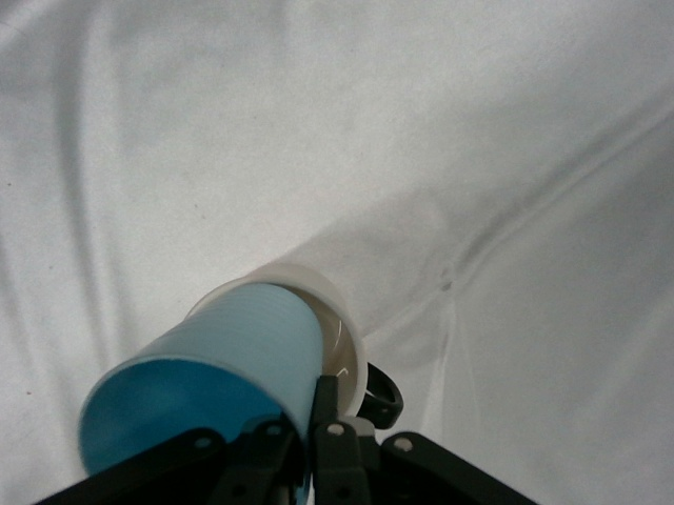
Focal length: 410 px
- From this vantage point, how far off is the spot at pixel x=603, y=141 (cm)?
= 27.3
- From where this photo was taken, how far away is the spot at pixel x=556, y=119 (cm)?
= 27.1
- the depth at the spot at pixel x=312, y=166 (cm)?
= 27.0
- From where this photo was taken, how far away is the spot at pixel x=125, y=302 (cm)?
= 27.6
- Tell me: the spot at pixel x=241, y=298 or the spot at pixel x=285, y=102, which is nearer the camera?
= spot at pixel x=241, y=298
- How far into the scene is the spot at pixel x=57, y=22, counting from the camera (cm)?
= 25.5
